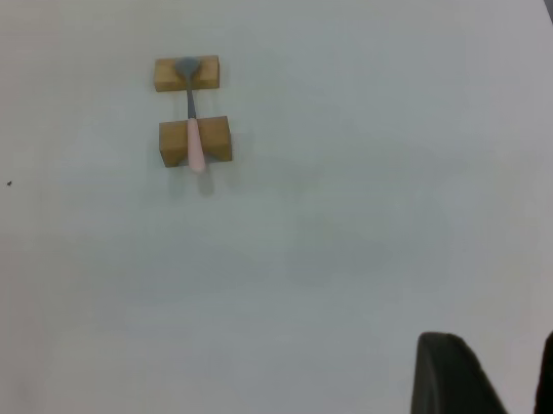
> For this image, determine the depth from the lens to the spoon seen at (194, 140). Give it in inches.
around 21.5in
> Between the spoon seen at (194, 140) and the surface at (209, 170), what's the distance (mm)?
around 36mm
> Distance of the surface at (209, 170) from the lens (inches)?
around 22.4in
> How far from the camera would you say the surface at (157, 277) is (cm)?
around 51.6cm
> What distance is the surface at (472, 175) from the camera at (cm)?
around 56.2cm
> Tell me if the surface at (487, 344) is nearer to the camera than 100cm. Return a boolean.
true
